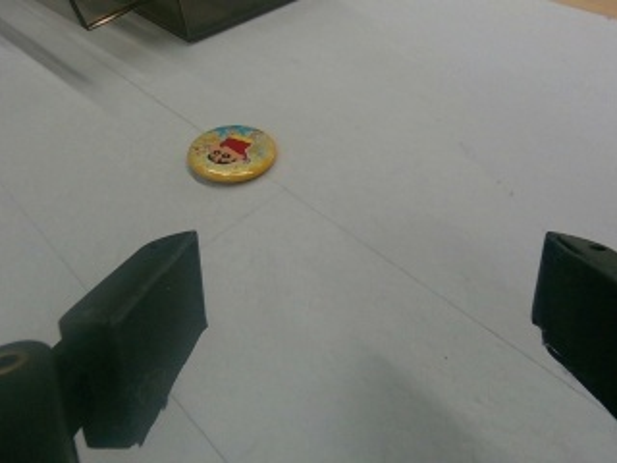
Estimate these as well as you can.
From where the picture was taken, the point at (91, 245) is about 18.5 centimeters away.
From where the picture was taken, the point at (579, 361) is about 7.8 centimeters away.
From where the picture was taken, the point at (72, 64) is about 28.7 centimeters away.
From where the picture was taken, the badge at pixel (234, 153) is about 21.0 centimeters away.
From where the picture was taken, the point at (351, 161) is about 21.3 centimeters away.
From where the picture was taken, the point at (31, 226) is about 19.3 centimeters away.
